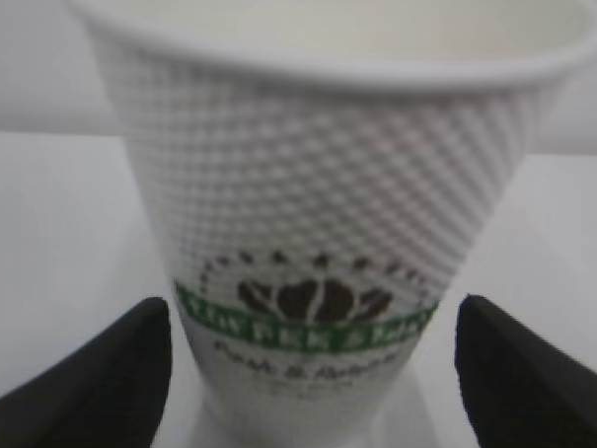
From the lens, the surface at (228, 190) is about 7 cm away.
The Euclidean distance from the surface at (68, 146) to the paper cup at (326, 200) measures 23 cm.
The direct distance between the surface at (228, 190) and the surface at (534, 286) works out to 17 cm.
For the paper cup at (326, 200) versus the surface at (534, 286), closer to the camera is the paper cup at (326, 200).
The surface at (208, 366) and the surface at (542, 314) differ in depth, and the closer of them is the surface at (208, 366).
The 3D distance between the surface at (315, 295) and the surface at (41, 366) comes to 11 cm.
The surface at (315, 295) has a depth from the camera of 8 cm.
